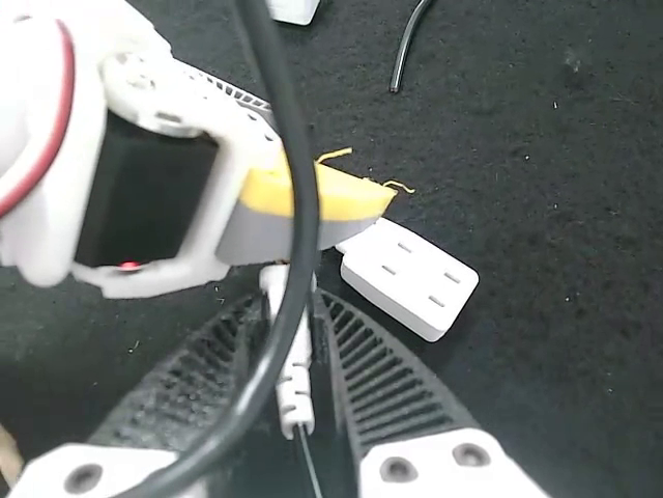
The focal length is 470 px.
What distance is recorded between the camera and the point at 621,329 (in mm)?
188

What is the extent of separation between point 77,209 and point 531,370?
0.17 meters

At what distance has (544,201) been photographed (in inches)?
8.49

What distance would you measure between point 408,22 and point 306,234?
219 millimetres

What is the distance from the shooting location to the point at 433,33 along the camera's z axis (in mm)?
267

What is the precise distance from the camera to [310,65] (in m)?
0.26

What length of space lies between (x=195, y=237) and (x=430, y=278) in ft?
0.31

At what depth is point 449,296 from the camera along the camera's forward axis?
174mm

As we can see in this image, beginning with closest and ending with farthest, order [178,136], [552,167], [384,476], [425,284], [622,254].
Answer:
[384,476] → [178,136] → [425,284] → [622,254] → [552,167]

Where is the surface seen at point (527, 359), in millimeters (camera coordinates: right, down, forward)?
(78, 46, 183)

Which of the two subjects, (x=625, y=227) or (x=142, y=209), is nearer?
(x=142, y=209)

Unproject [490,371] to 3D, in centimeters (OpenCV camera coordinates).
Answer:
(6.3, 5.0, 18.1)

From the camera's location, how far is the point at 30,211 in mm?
90

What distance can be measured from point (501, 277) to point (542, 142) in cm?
7.8

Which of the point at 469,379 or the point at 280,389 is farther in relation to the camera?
the point at 469,379

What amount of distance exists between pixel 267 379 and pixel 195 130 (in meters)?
0.05

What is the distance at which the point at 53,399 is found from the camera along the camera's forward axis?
0.18m

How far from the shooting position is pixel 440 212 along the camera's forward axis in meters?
0.21

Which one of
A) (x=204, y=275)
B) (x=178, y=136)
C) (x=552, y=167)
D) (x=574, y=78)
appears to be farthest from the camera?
(x=574, y=78)

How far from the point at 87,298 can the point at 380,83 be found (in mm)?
175

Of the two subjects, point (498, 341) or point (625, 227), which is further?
point (625, 227)

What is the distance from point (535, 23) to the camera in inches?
10.67

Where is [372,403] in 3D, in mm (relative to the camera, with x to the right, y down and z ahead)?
(9, 31, 89)
